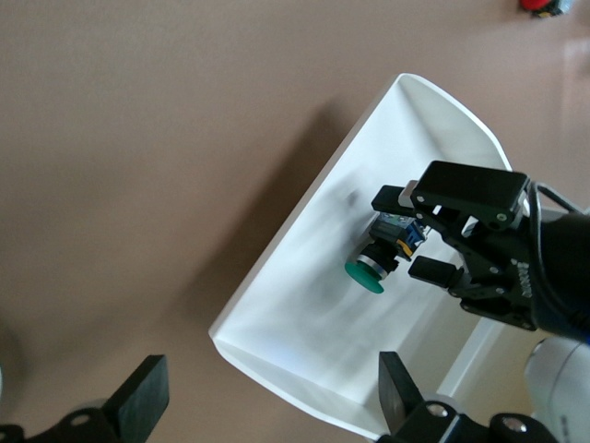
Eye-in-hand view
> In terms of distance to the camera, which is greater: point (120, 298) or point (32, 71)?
Point (120, 298)
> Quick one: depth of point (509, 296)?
Around 24.1 centimeters
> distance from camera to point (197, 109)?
Around 28.6 centimeters
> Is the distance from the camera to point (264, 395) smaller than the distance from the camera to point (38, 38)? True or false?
False
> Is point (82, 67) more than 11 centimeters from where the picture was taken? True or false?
True
